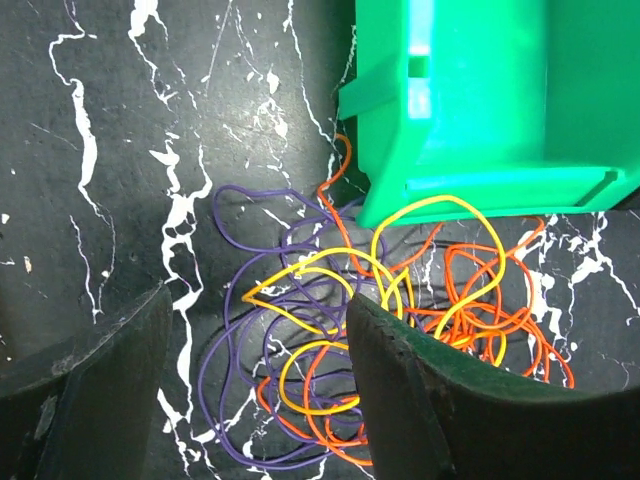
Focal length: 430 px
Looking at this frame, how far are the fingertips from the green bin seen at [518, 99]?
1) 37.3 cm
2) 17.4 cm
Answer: 2
